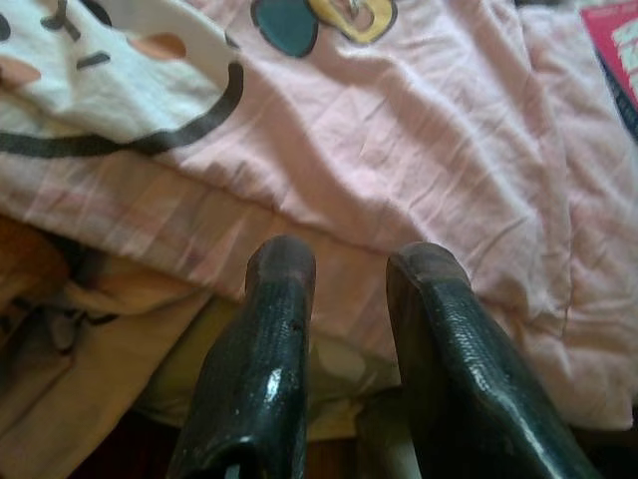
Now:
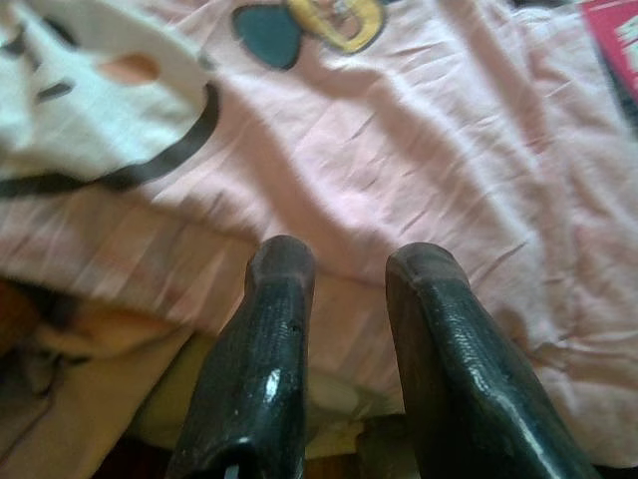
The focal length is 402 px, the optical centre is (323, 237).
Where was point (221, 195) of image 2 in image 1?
[243, 165]
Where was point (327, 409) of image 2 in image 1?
[335, 377]
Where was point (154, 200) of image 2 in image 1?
[181, 165]
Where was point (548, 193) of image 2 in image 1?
[548, 173]
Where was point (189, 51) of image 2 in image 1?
[216, 31]
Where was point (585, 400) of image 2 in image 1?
[580, 365]
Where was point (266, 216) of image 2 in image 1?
[284, 186]
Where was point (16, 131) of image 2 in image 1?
[57, 95]
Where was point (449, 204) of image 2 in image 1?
[454, 182]
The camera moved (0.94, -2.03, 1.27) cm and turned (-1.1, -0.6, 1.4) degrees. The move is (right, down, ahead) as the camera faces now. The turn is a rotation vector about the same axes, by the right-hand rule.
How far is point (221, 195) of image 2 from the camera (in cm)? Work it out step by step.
Match in image 1: (243, 165)
Lens distortion: small
With the camera's turn undone = (243, 165) rotated by (1.1, 0.6, -1.4) degrees = (245, 159)
Shift in y = 159 − 195 = -36 px
Pixels from centre = 159 − 237 = -78 px
Depth = (focal length × move down − pixels from centre × move ahead) / shift = (402 × (-2.03) − (-78) × 1.27) / (-36) = (-816.06 − (-99.06)) / (-36) = -717 / (-36) = 19.9 cm
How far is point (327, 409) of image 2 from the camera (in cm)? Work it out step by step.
Match in image 1: (335, 377)
Lens distortion: small
With the camera's turn undone = (335, 377) rotated by (1.1, 0.6, -1.4) degrees = (342, 368)
Shift in y = 368 − 409 = -41 px
Pixels from centre = 368 − 237 = 131 px
Depth = (focal length × move down − pixels from centre × move ahead) / shift = (402 × (-2.03) − 131 × 1.27) / (-41) = (-816.06 − 166.37) / (-41) = -982.43 / (-41) = 24.0 cm
